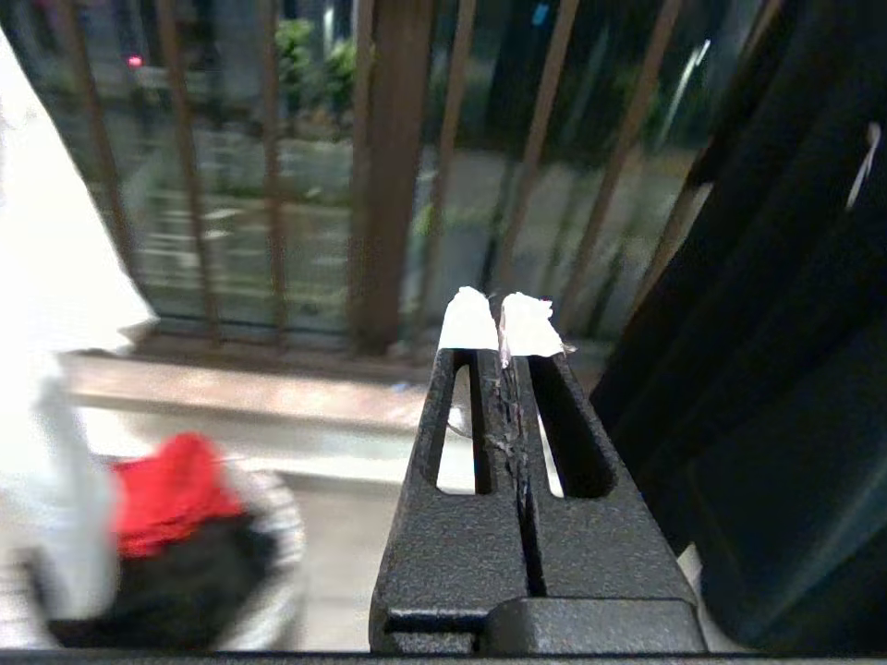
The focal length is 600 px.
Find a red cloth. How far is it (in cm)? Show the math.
Location: (176, 495)
Edges: (146, 458), (185, 538)
Size in pixels = sqrt((185 - 146)**2 + (538 - 458)**2) = 89 px
Physical size ~ 12.5 cm
Distance from the camera = focal length * physical size / size in pixels = 600 * 12.5 / 89 = 84.3 cm
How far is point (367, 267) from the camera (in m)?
1.011
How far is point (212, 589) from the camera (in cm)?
78.8
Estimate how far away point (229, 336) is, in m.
1.117
